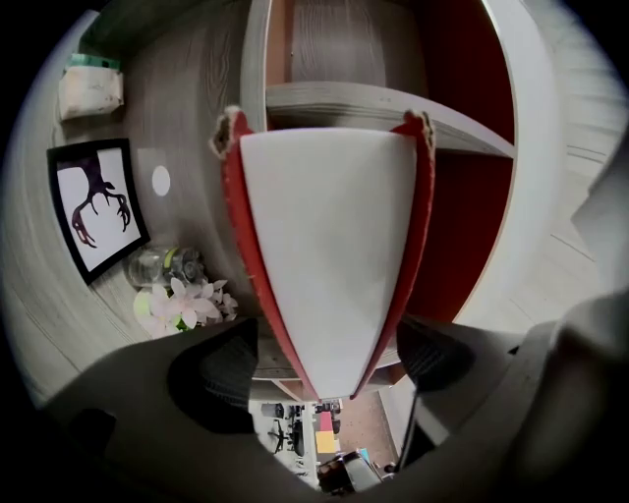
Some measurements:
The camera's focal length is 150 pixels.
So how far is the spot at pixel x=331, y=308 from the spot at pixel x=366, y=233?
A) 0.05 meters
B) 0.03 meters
B
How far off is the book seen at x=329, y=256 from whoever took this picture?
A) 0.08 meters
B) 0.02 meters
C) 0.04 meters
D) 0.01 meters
C
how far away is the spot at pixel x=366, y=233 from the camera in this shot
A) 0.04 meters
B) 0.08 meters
A
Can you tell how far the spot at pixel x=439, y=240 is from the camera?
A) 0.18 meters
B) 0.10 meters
A
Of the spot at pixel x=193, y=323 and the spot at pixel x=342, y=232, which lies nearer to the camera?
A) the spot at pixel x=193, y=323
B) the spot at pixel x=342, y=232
B
